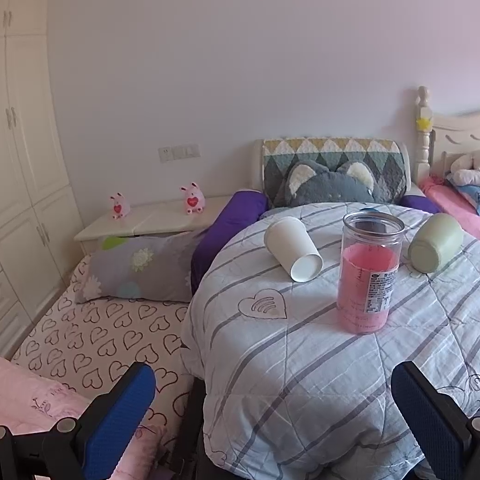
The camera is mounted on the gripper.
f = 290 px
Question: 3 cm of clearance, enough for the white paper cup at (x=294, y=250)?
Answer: No

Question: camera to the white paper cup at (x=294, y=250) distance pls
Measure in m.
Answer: The camera is 0.411 m from the white paper cup at (x=294, y=250).

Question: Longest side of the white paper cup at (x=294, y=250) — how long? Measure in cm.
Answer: I'd guess 11.3 cm.

